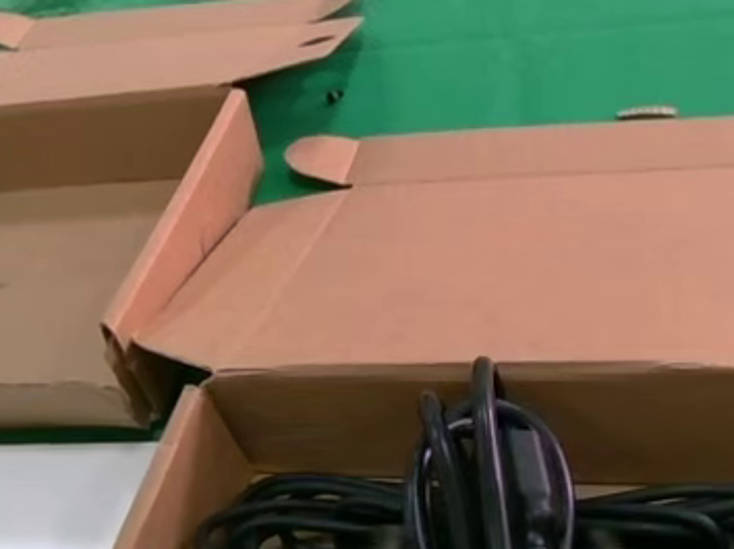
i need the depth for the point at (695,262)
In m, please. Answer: 0.302
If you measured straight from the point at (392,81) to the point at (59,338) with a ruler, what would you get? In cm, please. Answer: 24.7
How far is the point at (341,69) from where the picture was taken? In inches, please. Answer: 20.9
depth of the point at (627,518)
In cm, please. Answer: 24.2
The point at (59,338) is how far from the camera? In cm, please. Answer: 39.6
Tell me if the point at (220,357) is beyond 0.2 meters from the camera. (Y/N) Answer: Y
